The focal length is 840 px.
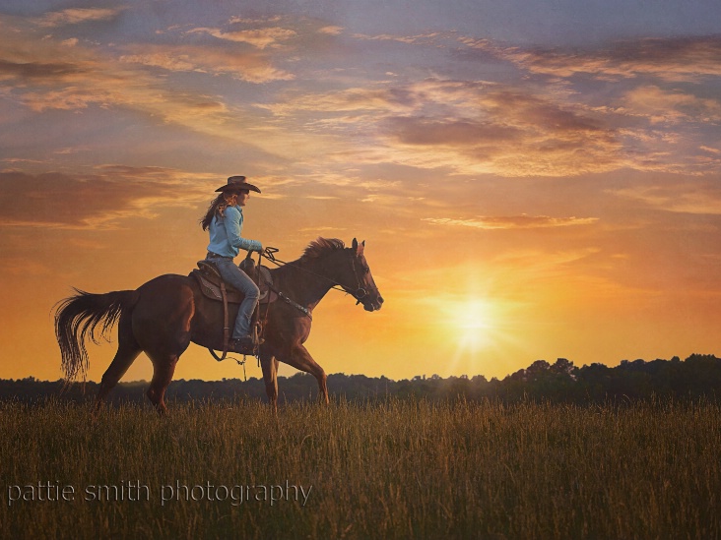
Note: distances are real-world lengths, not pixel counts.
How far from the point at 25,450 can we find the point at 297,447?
3780mm

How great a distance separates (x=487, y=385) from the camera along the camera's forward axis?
26745mm

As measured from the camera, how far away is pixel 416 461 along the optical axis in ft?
30.4

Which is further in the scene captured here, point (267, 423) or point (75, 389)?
point (75, 389)

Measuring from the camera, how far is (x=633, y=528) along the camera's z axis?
7075 mm

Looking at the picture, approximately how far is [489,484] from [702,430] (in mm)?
5764

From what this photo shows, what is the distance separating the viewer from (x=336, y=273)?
49.1ft

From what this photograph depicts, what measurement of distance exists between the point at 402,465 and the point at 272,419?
11.7ft

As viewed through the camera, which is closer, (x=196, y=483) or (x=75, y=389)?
(x=196, y=483)

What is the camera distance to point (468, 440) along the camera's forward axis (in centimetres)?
1137

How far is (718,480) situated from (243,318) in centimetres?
757

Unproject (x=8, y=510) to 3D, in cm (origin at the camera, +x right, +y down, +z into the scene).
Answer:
(-345, 235, 818)

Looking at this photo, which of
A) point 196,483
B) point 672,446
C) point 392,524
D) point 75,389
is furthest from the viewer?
point 75,389

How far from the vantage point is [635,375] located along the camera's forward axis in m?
29.9

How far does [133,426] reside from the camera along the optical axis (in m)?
11.9

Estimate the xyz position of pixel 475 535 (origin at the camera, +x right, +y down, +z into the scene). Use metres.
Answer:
(0.98, 2.28, 7.16)

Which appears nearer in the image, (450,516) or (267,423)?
(450,516)

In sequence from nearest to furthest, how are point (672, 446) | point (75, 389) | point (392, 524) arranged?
point (392, 524) → point (672, 446) → point (75, 389)

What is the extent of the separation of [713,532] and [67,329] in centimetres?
1046

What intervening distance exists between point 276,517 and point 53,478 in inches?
115

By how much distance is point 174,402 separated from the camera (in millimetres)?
14324

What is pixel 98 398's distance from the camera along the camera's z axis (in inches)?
520

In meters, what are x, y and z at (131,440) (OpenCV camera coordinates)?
(-3.02, 2.25, 11.03)
